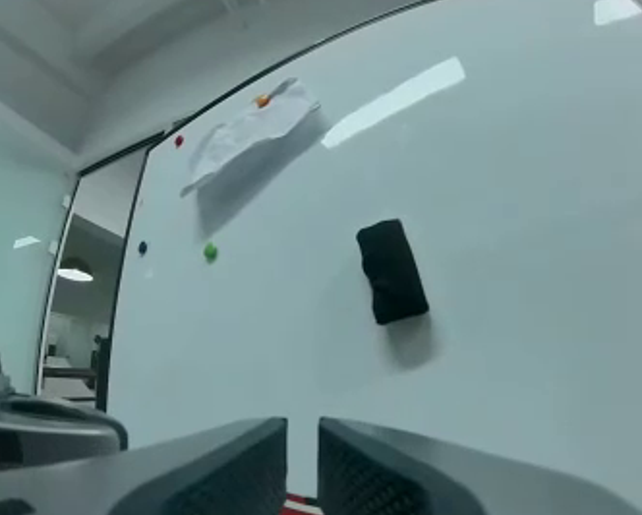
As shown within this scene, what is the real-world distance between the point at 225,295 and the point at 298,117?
31.1cm

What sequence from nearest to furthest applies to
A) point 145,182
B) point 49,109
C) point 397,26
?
point 397,26 < point 145,182 < point 49,109

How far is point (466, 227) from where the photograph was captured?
0.994 feet

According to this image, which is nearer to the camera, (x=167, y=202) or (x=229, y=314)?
(x=229, y=314)

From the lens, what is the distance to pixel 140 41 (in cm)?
186.4

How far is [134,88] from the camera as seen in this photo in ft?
6.195

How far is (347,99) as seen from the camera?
45.3cm

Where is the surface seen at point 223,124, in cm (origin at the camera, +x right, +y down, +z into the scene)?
(-20.9, -29.2, 58.8)

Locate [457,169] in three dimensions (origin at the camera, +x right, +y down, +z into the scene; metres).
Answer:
(0.162, -0.105, 0.328)

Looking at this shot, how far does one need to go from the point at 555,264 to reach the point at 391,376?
20.2 cm

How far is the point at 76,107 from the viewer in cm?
187.9

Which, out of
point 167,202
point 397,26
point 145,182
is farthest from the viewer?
point 145,182

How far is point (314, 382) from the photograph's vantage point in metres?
0.325

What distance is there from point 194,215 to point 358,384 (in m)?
0.445

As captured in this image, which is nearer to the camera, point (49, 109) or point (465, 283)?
point (465, 283)

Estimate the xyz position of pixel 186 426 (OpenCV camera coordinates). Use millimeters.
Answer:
(-212, 269, 392)

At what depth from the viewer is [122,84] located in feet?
6.580

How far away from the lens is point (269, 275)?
408 millimetres

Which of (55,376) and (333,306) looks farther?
(55,376)

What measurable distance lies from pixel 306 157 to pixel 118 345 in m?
0.570

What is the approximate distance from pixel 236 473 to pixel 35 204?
7.430 feet

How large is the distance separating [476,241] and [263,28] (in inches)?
82.14

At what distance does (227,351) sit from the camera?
1.313 ft
